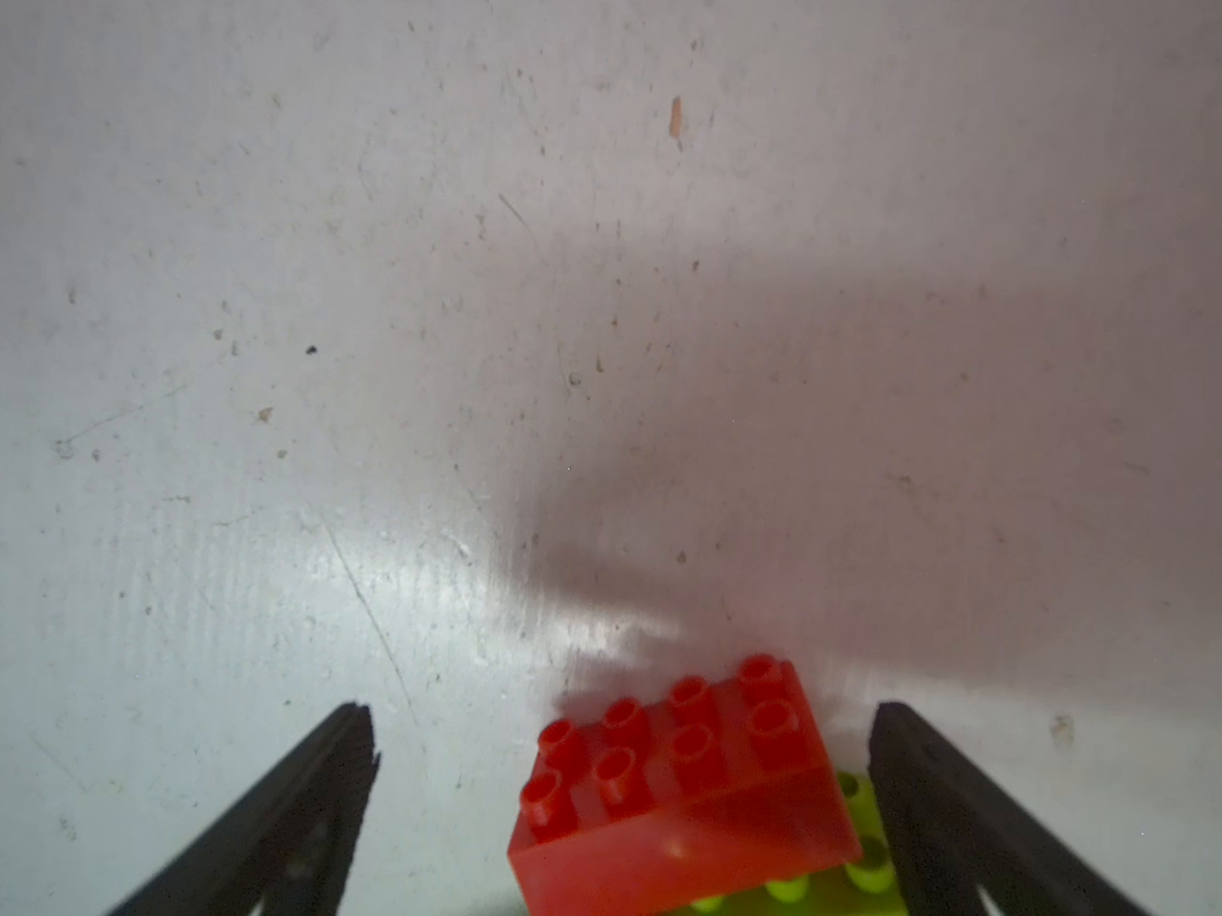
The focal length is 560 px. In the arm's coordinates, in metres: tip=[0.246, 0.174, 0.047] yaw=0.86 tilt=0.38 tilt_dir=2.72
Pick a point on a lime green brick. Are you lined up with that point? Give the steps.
Lime green brick: at (866, 872)
Spot straight below the gripper: (625, 627)
Error right in the picture ≈ 0.047 m
Error up in the picture ≈ -0.030 m
Picture right, in the arm's axes = (cos(yaw), sin(yaw)) = (cos(0.86), sin(0.86)) = (0.652, 0.758)
Picture up, in the arm's axes = (-sin(yaw), cos(yaw)) = (-0.758, 0.652)
Move = error right * picture right + error up * picture up = 0.047 * (0.652, 0.758) + (-0.030) * (-0.758, 0.652) = (0.053, 0.016) m
New position = tip + move = (0.246, 0.174) + (0.053, 0.016) = (0.299, 0.190) m
Length of the move = sqrt(0.053^2 + 0.016^2) = 0.055 m
Lined up (within 0.02 m)? 0.055 >= 0.02, so no
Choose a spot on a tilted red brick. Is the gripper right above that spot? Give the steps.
Tilted red brick: at (678, 817)
Spot straight below the gripper: (625, 627)
Error right in the picture ≈ 0.012 m
Error up in the picture ≈ -0.020 m
Picture right, in the arm's axes = (cos(yaw), sin(yaw)) = (cos(0.86), sin(0.86)) = (0.652, 0.758)
Picture up, in the arm's axes = (-sin(yaw), cos(yaw)) = (-0.758, 0.652)
Move = error right * picture right + error up * picture up = 0.012 * (0.652, 0.758) + (-0.020) * (-0.758, 0.652) = (0.023, -0.004) m
New position = tip + move = (0.246, 0.174) + (0.023, -0.004) = (0.269, 0.170) m
Length of the move = sqrt(0.023^2 + (-0.004)^2) = 0.023 m
Lined up (within 0.02 m)? 0.023 >= 0.02, so no
